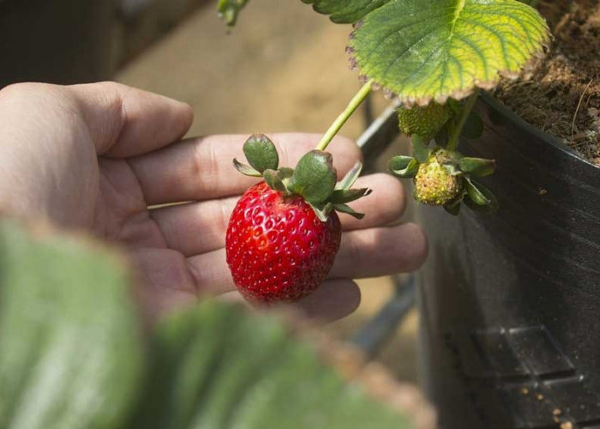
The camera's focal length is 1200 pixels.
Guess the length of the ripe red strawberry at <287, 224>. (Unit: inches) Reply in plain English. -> Around 2 inches, longest side.
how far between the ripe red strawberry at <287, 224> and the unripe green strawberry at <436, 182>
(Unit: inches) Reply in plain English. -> Best guess: 2 inches.
